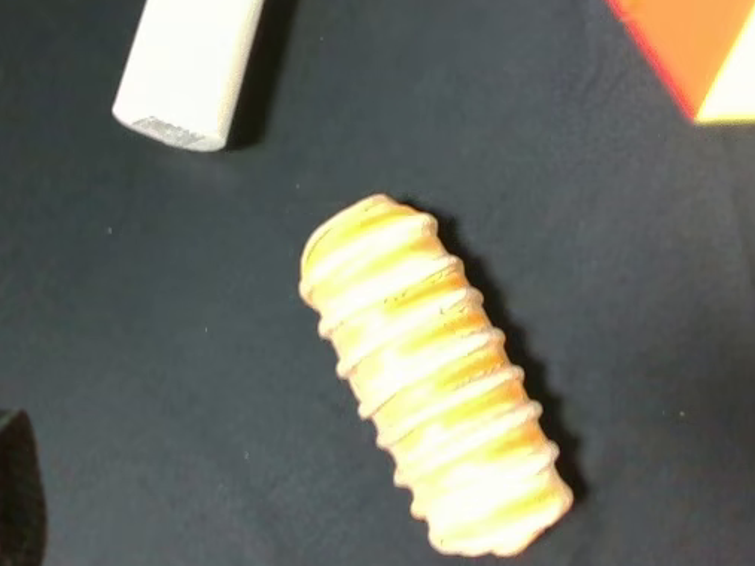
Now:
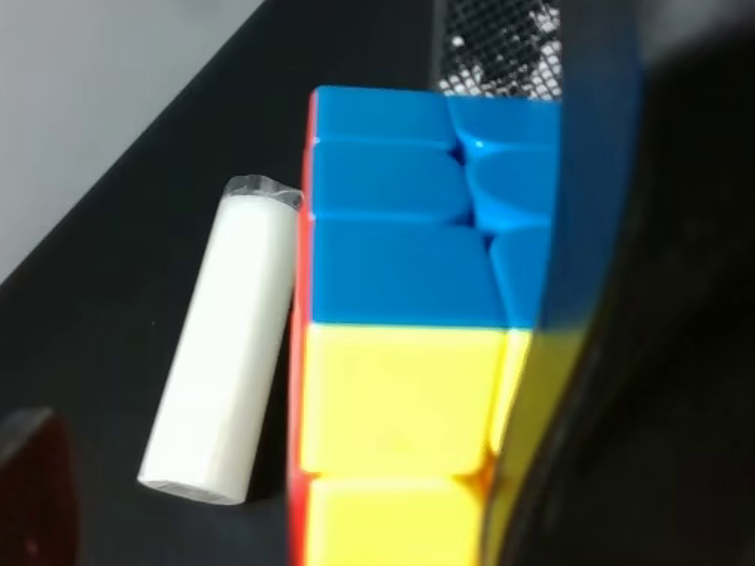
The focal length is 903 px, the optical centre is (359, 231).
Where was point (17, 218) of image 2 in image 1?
out of view
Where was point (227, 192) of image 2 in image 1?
out of view
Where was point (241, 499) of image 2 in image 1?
[222, 144]
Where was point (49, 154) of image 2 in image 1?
out of view
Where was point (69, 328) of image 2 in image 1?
out of view
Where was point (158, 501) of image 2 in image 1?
[129, 148]
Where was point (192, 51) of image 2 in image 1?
out of view
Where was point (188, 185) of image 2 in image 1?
out of view
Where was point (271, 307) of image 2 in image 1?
out of view
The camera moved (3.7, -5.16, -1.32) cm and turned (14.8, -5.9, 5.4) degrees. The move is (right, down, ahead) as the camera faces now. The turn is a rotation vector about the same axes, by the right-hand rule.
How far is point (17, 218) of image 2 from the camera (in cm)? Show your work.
Same point in image 1: out of view, so can't triangulate
Depth by eye ~ 55.0 cm
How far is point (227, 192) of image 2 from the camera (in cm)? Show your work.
Same point in image 1: out of view, so can't triangulate
Depth by eye ~ 48.3 cm
